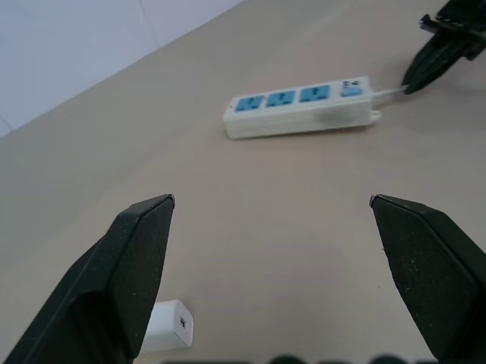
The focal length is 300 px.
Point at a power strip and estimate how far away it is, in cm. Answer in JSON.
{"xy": [338, 104], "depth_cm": 30.1}
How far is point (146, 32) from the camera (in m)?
0.629
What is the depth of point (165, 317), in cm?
18.7
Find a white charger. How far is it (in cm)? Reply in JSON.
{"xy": [169, 331], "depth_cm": 18.4}
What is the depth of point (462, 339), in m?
0.062
